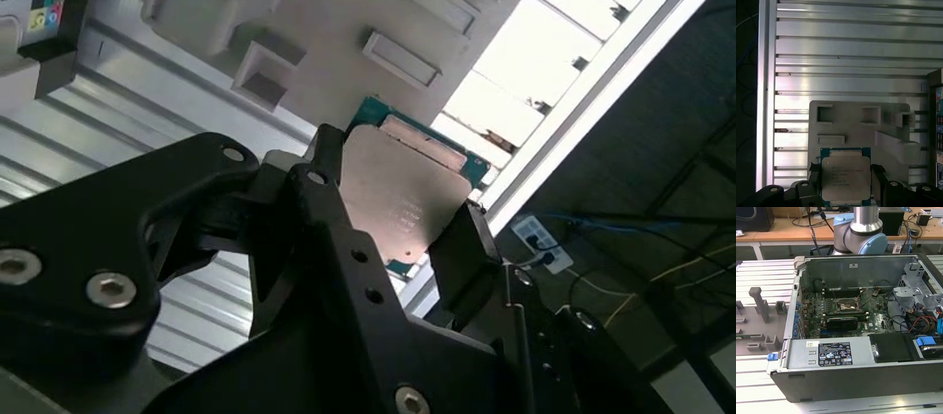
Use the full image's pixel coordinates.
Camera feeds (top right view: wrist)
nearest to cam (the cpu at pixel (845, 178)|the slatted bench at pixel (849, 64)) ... the cpu
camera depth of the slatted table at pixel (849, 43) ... 37.4 cm
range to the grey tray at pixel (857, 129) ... 36.2 cm
